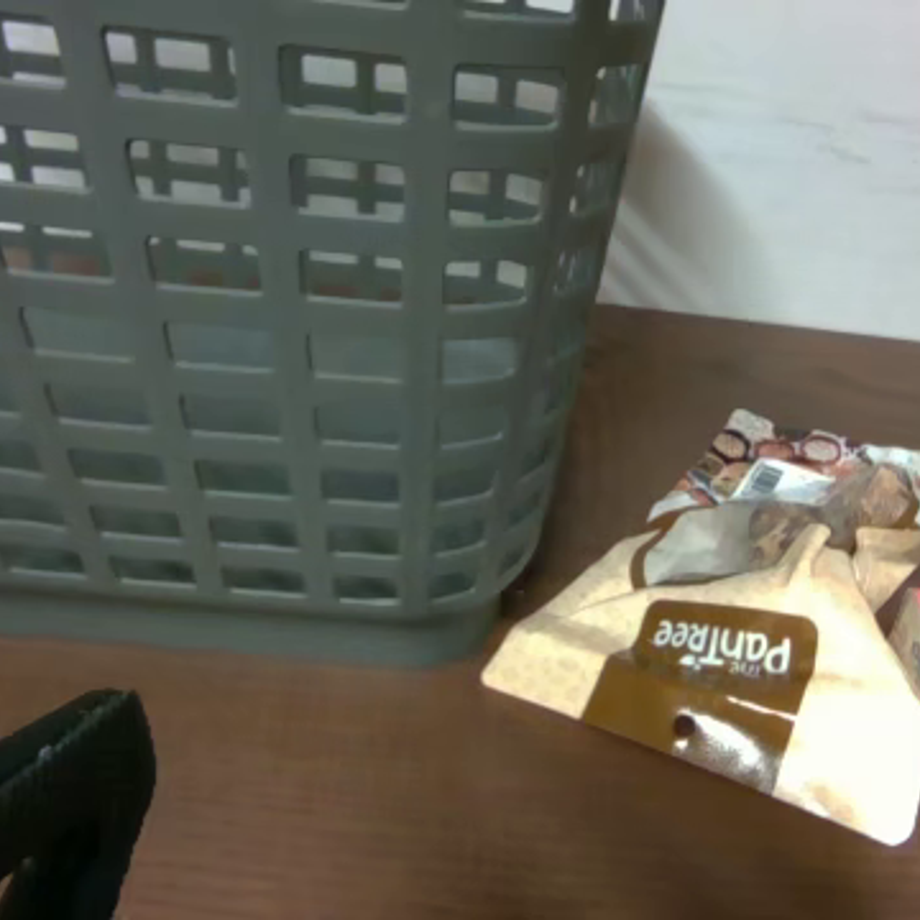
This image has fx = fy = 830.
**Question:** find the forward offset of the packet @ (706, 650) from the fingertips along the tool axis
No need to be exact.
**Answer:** 17 centimetres.

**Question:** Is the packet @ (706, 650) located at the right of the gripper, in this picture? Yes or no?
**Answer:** yes

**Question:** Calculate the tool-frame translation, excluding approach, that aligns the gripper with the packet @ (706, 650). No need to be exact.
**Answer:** 5 centimetres to the right; 12 centimetres down.

